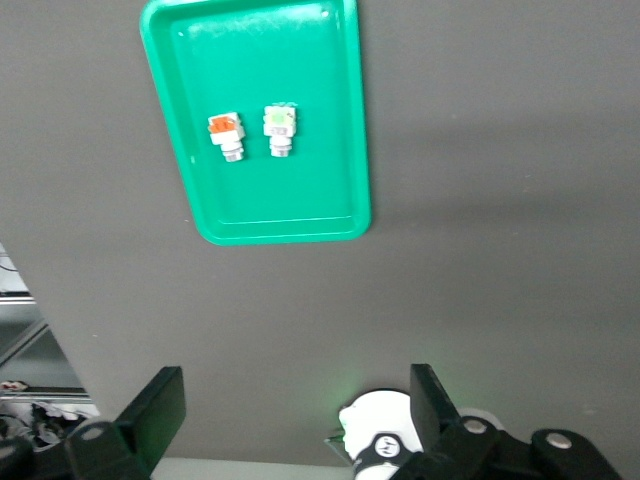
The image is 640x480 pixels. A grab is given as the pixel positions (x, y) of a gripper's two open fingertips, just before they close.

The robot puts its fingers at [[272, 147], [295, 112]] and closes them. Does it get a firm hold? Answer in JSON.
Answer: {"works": false, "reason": "finger_hits_object"}

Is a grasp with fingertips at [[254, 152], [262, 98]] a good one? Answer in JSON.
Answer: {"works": false, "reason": "slips"}

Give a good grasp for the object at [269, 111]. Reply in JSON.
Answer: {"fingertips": [[262, 130], [304, 130]]}

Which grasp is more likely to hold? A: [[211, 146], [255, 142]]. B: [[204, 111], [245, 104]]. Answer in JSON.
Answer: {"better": "A", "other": "slips"}

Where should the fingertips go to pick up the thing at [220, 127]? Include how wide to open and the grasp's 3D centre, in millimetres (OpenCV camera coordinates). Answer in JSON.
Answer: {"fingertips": [[205, 137], [257, 129]], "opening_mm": 77, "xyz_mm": [-129, -155, 542]}

